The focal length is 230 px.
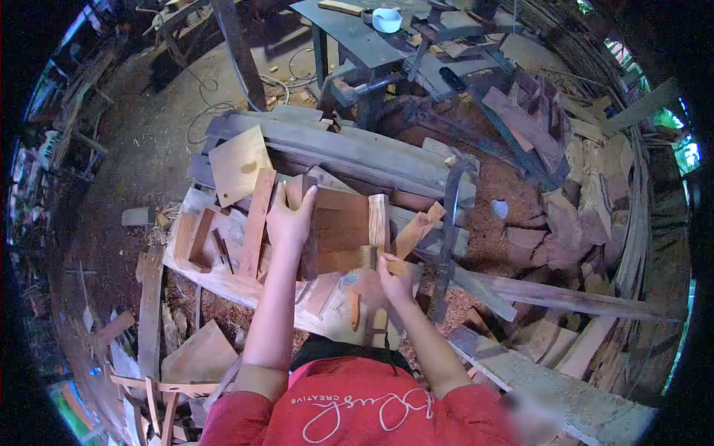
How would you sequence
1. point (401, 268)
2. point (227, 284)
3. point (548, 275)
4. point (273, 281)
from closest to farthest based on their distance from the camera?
point (273, 281), point (401, 268), point (227, 284), point (548, 275)

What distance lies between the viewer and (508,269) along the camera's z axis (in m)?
1.244

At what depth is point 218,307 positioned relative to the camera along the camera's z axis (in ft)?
3.916

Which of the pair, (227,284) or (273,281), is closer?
(273,281)

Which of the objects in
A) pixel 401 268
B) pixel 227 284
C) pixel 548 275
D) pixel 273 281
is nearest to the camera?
pixel 273 281

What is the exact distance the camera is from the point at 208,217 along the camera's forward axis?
617 millimetres

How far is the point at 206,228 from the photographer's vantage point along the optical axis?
24.11 inches

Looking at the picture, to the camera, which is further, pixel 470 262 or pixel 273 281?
pixel 470 262

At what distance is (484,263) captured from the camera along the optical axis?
129.0 cm

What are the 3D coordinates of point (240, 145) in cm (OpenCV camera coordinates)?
(-36.2, -25.4, 59.9)

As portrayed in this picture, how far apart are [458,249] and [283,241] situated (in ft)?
1.701

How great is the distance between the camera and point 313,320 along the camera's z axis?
610 mm

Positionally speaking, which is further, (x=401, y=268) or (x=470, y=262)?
(x=470, y=262)

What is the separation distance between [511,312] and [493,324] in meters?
0.615

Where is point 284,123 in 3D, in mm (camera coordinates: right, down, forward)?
(-246, -348, 673)

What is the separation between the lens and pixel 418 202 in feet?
2.445

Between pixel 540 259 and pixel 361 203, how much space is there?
1353mm

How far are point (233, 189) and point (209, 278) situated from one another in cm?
29.2

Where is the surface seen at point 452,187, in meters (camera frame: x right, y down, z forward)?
(0.270, -0.115, 0.604)

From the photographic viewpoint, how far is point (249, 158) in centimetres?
59.1

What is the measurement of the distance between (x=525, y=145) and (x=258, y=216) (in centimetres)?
92.0

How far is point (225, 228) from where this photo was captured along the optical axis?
632 mm

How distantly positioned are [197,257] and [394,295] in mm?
603
